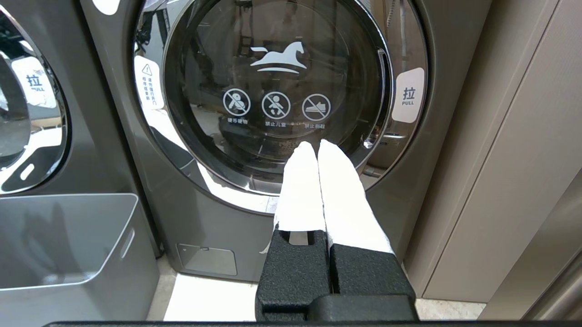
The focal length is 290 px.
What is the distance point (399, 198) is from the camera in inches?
25.51

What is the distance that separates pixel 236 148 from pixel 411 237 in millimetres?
503

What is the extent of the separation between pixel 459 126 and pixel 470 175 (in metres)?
0.101

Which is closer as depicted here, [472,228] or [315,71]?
[315,71]

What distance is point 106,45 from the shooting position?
514 millimetres

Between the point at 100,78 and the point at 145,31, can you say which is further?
the point at 100,78

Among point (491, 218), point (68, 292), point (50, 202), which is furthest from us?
point (50, 202)

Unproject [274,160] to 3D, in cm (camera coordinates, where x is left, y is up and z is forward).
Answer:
(3.6, 0.8, 60.2)

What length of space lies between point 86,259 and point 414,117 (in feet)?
3.021

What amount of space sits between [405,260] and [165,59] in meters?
0.757

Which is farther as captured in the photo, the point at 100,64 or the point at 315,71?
the point at 100,64

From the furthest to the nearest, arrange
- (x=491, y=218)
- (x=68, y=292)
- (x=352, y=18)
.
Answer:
1. (x=491, y=218)
2. (x=68, y=292)
3. (x=352, y=18)

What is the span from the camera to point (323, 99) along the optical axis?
0.539 meters

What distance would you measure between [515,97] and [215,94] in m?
0.524

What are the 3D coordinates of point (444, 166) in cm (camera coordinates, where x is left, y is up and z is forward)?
(-32.6, -0.6, 62.7)

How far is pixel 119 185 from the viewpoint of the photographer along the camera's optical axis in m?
0.726

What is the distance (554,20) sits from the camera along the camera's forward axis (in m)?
0.428

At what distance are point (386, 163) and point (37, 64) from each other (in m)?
0.695

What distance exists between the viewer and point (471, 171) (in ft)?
1.910

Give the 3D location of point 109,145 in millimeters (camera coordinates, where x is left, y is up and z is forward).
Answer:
(418, 42, 670)

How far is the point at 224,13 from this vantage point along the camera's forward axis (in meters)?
0.472

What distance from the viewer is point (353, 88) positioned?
1.736 ft

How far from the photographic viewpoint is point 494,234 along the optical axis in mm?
649
